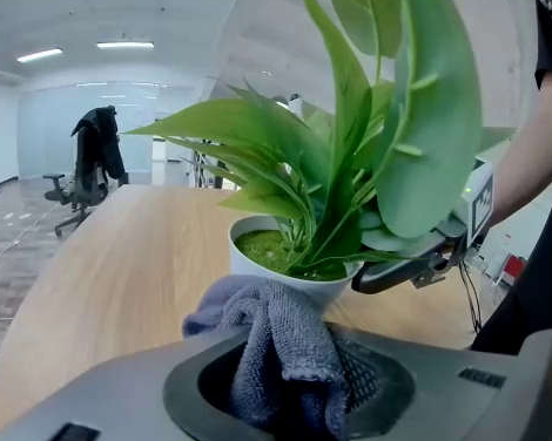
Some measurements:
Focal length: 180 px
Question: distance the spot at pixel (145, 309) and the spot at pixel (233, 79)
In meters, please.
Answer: From the spot at pixel (145, 309) to the spot at pixel (233, 79) it is 6.322 m.

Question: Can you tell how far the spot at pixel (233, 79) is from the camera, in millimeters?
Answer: From the lens, the spot at pixel (233, 79) is about 4586 mm away.

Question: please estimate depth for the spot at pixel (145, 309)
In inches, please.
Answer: Measured from the camera, the spot at pixel (145, 309) is 6.1 in away.

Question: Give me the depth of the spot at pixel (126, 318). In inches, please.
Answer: Relative to the camera, the spot at pixel (126, 318) sits at a depth of 5.3 in.

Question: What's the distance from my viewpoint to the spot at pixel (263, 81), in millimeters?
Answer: The range from the camera to the spot at pixel (263, 81) is 4607 mm.

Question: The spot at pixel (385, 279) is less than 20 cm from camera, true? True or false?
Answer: true

